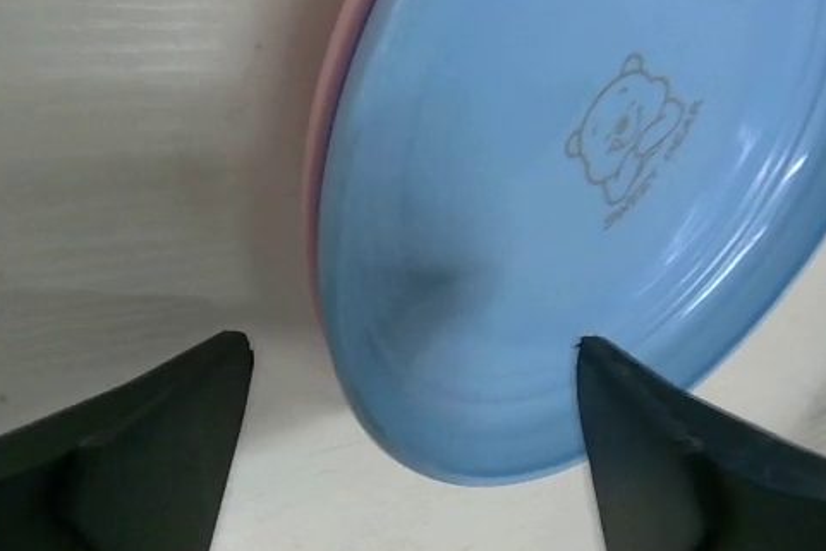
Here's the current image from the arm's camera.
- the blue plate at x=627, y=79 forward distance from tips along the gripper's pointing direction: 0.062 meters
- side offset from the fingertips to the blue plate: Right: 0.053 meters
